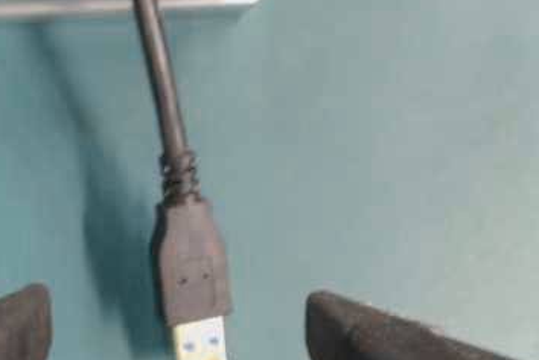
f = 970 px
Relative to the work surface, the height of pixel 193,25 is 0.000 m.
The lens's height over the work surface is 0.232 m.
